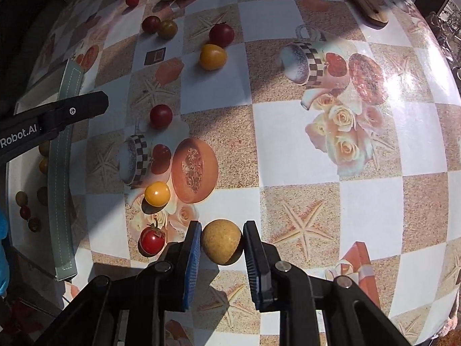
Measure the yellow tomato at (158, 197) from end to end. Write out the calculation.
Real span ≈ 2.0 cm
Endpoints: (151, 183), (163, 205)
Span in the image = √((163 - 151)² + (205 - 183)²) = 25 px
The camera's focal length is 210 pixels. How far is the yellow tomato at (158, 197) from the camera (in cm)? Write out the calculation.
Distance from the camera = focal length · real span / span in the image = 210 · 2.0 / 25 = 16.8 cm
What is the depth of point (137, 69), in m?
0.19
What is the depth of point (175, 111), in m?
0.18
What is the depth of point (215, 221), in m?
0.12
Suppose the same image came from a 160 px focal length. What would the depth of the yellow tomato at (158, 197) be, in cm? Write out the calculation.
Distance from the camera = focal length · real span / span in the image = 160 · 2.0 / 25 = 12.8 cm
